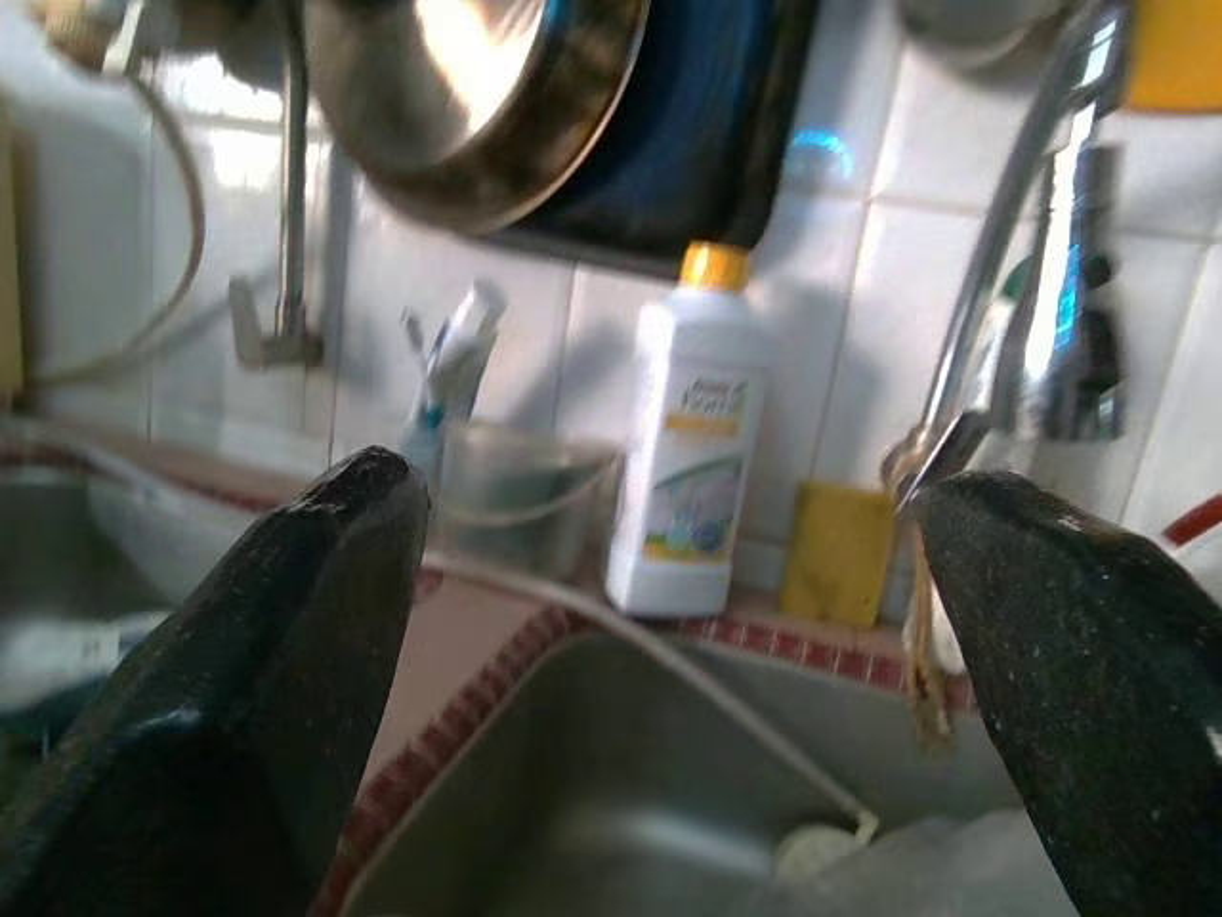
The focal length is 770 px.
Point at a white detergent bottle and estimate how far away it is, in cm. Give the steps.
Location: (686, 449)
Opposite edges: (670, 618), (717, 250)
Span in pixels = √((717 − 670)² + (618 − 250)²) = 371 px
Physical span ≈ 22.1 cm
Distance from the camera = focal length × physical span / span in pixels = 770 × 22.1 / 371 = 45.9 cm
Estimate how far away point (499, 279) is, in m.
0.562
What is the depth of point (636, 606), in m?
0.467
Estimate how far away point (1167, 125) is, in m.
0.437
